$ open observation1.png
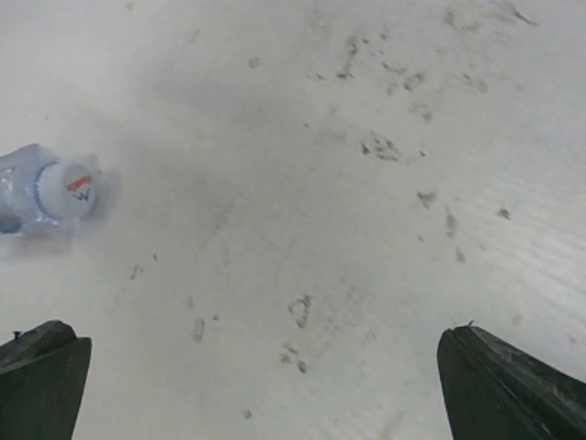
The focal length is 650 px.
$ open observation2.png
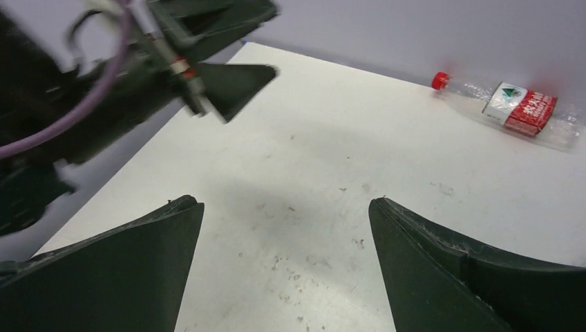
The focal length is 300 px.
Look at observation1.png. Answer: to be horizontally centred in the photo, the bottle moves right.
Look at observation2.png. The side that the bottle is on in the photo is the right.
